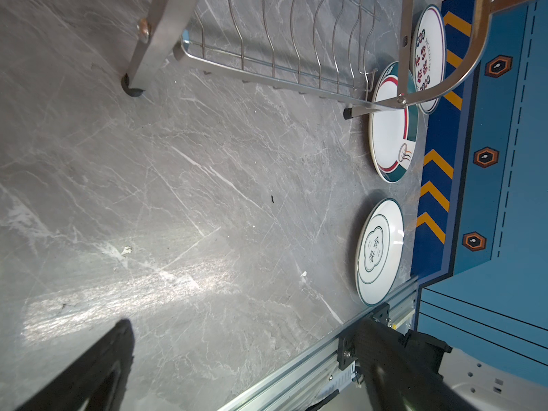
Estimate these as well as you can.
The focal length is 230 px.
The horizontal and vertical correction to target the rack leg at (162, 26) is 3.7 centimetres left and 10.7 centimetres up.
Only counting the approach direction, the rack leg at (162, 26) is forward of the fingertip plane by 6.6 centimetres.
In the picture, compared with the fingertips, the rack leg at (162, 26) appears higher.
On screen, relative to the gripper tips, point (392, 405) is lower.
